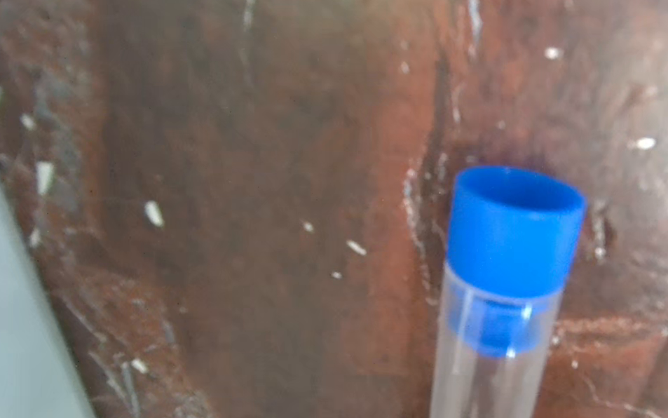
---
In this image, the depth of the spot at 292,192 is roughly 2.9 inches.
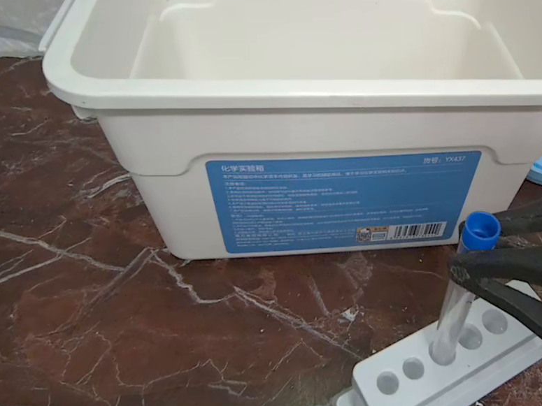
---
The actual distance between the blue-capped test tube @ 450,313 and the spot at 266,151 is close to 5.5 inches.
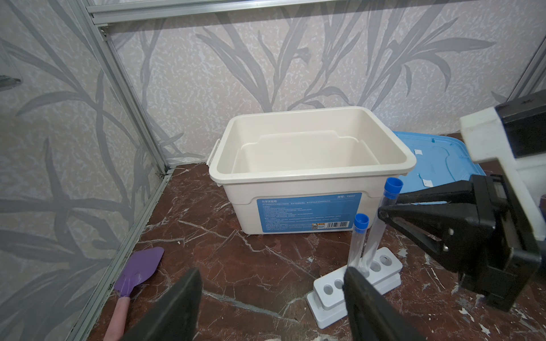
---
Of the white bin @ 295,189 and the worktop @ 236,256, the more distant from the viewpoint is the worktop.
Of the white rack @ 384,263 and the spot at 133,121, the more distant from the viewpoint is the spot at 133,121.
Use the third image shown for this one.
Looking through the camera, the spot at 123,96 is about 20.5 inches away.
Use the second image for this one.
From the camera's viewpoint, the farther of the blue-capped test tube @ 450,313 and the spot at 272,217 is the spot at 272,217.
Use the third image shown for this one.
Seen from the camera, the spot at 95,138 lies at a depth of 17.5 inches.
